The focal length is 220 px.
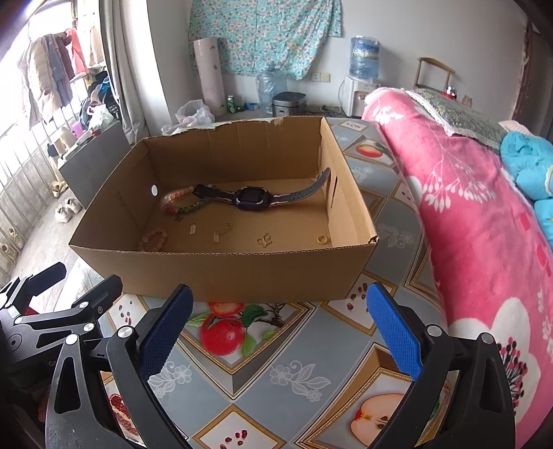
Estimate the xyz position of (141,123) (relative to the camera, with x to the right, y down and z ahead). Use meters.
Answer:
(-1.162, -0.870, 1.452)

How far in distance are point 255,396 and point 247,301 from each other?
10.4 cm

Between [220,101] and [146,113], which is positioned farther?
[220,101]

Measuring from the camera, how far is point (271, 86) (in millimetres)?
1556

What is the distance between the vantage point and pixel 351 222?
18.3 centimetres

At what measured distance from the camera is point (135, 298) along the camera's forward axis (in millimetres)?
233

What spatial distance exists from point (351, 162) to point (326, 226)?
0.556ft

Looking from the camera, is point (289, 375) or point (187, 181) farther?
point (187, 181)

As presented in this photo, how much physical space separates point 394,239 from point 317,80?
6.267ft

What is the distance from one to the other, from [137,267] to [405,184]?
413mm

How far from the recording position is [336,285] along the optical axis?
0.616 ft

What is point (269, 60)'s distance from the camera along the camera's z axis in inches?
59.38

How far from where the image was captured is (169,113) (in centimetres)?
143.9

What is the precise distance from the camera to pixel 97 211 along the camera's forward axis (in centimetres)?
20.2

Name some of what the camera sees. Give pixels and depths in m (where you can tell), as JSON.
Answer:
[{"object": "gold ring", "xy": [321, 239]}, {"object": "small silver charm", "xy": [193, 229], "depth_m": 0.301}, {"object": "pink bead bracelet", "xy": [155, 238]}, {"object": "open cardboard box", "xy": [222, 277], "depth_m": 0.173}, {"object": "pink floral blanket", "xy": [479, 221]}, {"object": "dark watch", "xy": [254, 198], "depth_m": 0.312}]

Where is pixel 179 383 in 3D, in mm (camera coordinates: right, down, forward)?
(-104, 168, 166)

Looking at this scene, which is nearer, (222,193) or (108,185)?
(108,185)

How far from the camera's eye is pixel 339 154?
0.670 feet
